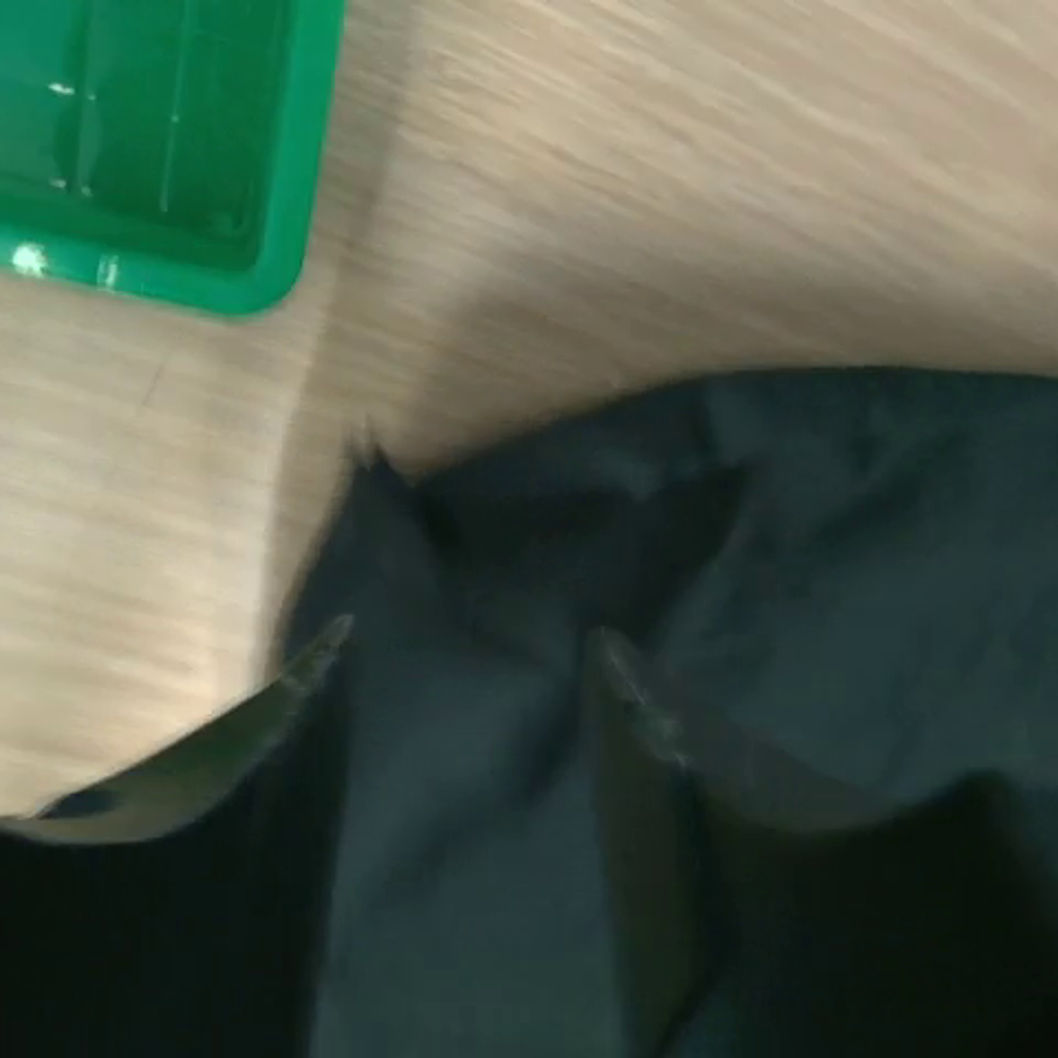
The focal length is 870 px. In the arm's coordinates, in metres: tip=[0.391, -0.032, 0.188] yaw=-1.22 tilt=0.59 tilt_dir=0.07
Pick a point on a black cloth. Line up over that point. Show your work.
Black cloth: pixel (926, 578)
Where the gripper would land: (391, 436)
Offset right in the picture ≈ 0.219 m
Offset up in the picture ≈ -0.064 m
Picture right, in the arm's axes = (cos(yaw), sin(yaw)) = (cos(-1.22), sin(-1.22)) = (0.344, -0.939)
Picture up, in the arm's axes = (-sin(yaw), cos(yaw)) = (0.939, 0.344)
Move = offset right × picture right + offset up × picture up = 0.219 × (0.344, -0.939) + (-0.064) × (0.939, 0.344) = (0.015, -0.228) m
Target = tip + move = (0.391, -0.032) + (0.015, -0.228) = (0.406, -0.260) m
Length of the move = √(0.015² + (-0.228)²) = 0.228 m
Lined up before the move (within 0.02 m)? 0.228 ≥ 0.02, so no
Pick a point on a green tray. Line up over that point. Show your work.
Green tray: pixel (113, 144)
Where the gripper would land: (391, 436)
Offset right in the picture ≈ -0.083 m
Offset up in the picture ≈ 0.095 m
Picture right, in the arm's axes = (cos(yaw), sin(yaw)) = (cos(-1.22), sin(-1.22)) = (0.344, -0.939)
Picture up, in the arm's axes = (-sin(yaw), cos(yaw)) = (0.939, 0.344)
Move = offset right × picture right + offset up × picture up = -0.083 × (0.344, -0.939) + 0.095 × (0.939, 0.344) = (0.061, 0.111) m
Target = tip + move = (0.391, -0.032) + (0.061, 0.111) = (0.452, 0.079) m
Length of the move = √(0.061² + 0.111²) = 0.127 m
Lined up before the move (within 0.02 m)? 0.127 ≥ 0.02, so no
